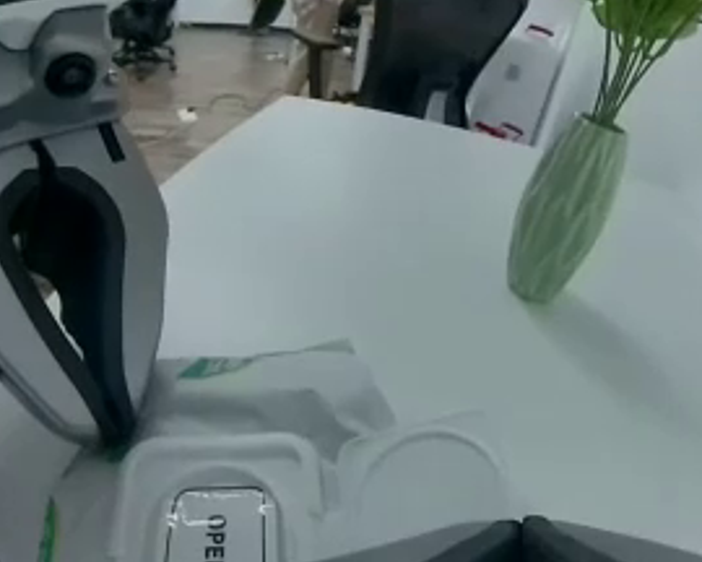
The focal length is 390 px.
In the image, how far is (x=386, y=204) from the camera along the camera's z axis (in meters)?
0.36

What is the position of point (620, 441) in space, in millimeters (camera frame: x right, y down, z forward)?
(143, 90, 171)

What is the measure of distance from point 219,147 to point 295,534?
41.7 cm

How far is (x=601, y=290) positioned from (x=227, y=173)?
1.180ft

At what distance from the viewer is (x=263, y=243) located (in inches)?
12.20

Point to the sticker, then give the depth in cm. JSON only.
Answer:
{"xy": [209, 539], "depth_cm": 11.1}

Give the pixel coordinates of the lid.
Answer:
(414, 477)

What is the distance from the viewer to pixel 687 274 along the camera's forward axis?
0.30m

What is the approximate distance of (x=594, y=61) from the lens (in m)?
1.06

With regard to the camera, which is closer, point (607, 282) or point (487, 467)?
point (487, 467)

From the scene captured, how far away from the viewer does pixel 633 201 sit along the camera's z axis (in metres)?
0.43

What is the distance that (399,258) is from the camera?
0.981 feet

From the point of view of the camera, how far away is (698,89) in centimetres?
46.4

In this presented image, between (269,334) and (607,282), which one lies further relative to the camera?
(607,282)

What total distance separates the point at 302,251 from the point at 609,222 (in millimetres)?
327

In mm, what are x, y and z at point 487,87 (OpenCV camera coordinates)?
(507, -822, 1511)

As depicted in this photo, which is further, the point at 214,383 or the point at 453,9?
the point at 453,9

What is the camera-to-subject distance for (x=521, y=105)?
4.942ft

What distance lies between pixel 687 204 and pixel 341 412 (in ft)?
2.02
